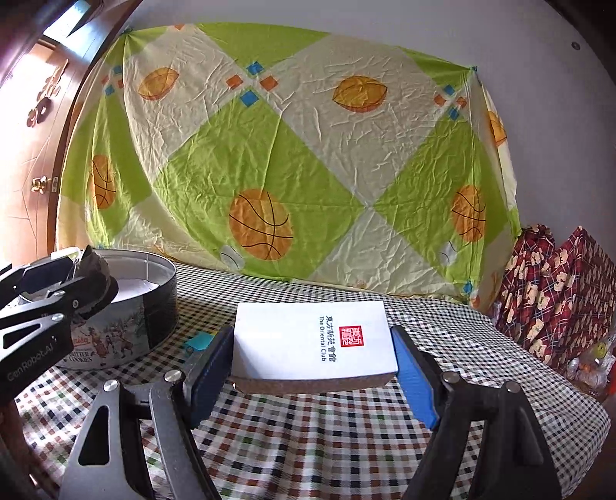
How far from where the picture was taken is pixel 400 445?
0.462ft

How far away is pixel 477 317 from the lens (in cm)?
47.4

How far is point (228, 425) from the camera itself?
0.144 metres

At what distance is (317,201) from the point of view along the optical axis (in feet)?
1.695

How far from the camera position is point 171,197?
0.495 metres

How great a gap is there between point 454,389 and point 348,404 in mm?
161

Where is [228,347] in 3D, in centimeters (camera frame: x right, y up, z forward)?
(-3.6, -3.6, 9.5)

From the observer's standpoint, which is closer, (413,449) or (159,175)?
(413,449)

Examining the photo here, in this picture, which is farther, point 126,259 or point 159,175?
point 159,175

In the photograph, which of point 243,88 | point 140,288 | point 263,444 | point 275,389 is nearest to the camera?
point 275,389

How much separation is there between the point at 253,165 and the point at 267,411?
18.89 inches

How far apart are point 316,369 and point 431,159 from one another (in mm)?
607

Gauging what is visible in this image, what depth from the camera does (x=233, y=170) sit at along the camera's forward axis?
1.592 feet

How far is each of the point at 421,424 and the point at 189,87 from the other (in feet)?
2.568

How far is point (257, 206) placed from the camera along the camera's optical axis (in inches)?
20.05

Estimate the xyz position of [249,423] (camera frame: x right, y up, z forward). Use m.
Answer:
(-0.048, -0.125, 0.152)

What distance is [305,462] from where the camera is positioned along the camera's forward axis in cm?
12.2

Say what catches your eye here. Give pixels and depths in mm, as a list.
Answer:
- white cork-backed coaster (312, 342): 103 mm
- tin (127, 319): 170 mm
